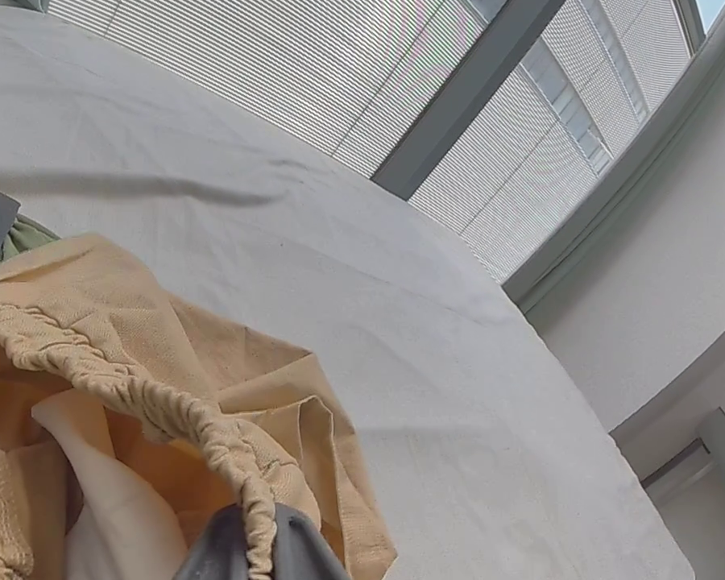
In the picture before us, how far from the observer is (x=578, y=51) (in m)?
1.47

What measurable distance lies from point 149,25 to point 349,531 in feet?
3.83

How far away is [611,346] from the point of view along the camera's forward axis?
1.91 metres

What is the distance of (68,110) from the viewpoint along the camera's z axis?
0.41 meters

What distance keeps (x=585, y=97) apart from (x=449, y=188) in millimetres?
731

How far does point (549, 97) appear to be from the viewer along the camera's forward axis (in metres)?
1.55

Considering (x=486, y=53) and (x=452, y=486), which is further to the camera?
(x=486, y=53)

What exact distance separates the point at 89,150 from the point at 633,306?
2208 mm

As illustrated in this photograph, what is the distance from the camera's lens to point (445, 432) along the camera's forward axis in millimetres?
467

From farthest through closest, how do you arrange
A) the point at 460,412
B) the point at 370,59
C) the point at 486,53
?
the point at 486,53
the point at 370,59
the point at 460,412

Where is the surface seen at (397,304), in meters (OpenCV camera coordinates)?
(0.055, 0.021, 0.659)

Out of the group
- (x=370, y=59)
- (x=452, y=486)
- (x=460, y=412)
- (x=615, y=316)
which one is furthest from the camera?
(x=615, y=316)

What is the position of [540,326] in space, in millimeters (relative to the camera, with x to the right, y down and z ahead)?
(923, 183, 2154)

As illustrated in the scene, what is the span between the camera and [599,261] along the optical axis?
6.666ft

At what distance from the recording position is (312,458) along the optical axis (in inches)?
8.08

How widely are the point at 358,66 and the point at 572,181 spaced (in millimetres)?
1227

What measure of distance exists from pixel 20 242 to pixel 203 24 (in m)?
1.02

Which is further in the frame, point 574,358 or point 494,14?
point 574,358

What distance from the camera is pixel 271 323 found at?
1.263ft

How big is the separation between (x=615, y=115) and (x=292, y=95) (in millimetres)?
1510

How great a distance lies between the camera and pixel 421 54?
1319 millimetres

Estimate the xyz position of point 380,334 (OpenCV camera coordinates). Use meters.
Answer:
(0.024, 0.056, 0.534)

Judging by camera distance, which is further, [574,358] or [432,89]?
[574,358]
